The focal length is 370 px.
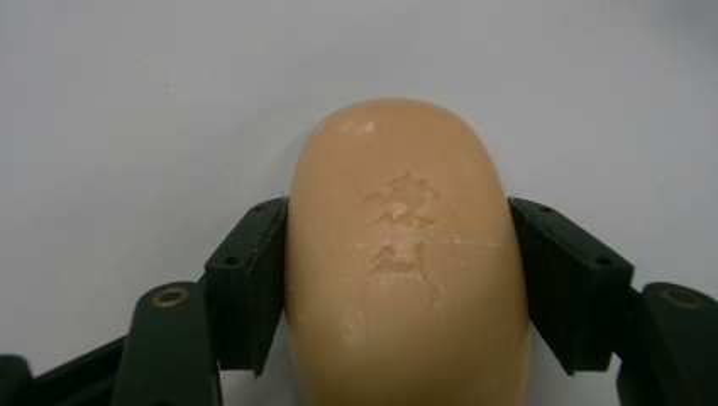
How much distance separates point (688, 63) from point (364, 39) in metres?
0.119

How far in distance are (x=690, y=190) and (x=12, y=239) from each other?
0.210 metres

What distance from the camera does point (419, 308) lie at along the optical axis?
70 mm

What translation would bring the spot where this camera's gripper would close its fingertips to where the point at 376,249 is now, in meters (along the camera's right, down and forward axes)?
(-0.006, 0.002, -0.039)

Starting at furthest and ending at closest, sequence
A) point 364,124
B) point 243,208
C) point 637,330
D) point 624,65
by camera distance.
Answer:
point 624,65
point 243,208
point 364,124
point 637,330

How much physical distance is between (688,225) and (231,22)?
17.3 cm

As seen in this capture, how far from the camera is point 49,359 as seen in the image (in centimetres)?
9.8

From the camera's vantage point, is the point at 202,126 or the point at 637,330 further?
the point at 202,126

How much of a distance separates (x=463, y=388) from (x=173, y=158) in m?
0.109

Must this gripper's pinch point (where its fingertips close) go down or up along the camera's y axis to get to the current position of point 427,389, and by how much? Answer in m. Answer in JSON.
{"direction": "down", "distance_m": 0.027}

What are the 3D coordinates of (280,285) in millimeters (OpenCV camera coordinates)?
(-18, 19, 84)

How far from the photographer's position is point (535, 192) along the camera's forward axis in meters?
0.115

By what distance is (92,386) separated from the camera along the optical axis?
0.199 feet

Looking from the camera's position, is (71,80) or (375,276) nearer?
(375,276)

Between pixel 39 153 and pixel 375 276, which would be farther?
pixel 39 153

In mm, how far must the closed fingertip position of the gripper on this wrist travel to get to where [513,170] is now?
44

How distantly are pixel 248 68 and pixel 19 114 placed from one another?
8.2cm

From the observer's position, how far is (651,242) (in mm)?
108

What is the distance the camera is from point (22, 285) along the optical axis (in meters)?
0.106

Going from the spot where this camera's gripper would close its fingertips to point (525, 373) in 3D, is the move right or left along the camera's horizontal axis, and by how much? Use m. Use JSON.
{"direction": "right", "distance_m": 0.026}

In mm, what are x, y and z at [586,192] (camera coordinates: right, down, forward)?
(71, -4, 114)

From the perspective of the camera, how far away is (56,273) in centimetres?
10.7

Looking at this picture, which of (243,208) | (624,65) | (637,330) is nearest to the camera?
(637,330)

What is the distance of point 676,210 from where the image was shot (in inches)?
4.39

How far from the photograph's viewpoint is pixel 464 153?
0.088 m

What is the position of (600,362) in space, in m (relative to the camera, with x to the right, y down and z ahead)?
(0.046, 0.031, 0.070)

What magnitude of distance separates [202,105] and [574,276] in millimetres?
124
